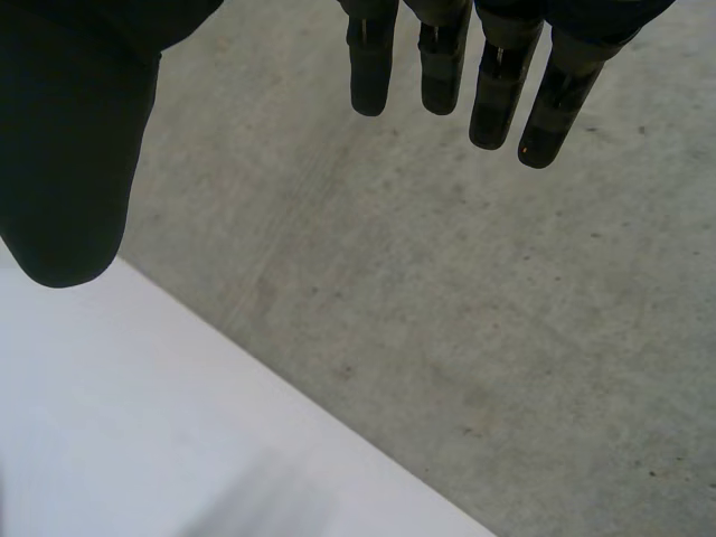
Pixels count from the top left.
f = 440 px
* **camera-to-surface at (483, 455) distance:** 654 mm.
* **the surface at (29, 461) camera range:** 360 mm.
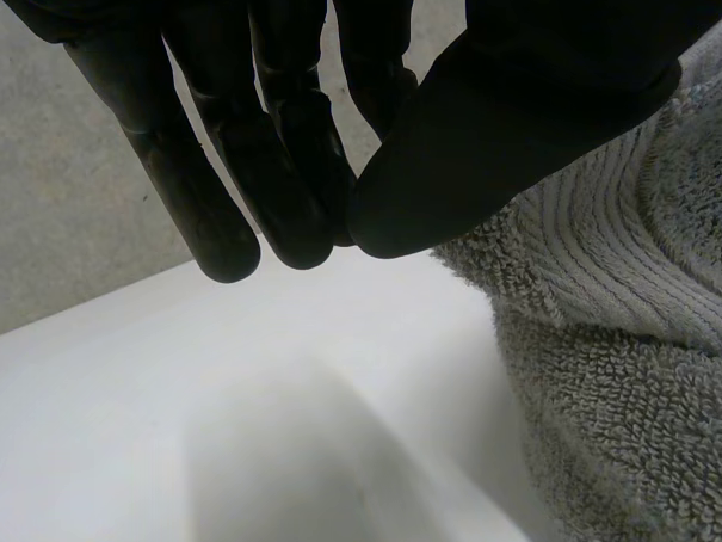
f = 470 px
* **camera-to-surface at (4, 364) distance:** 487 mm.
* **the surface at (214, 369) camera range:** 368 mm.
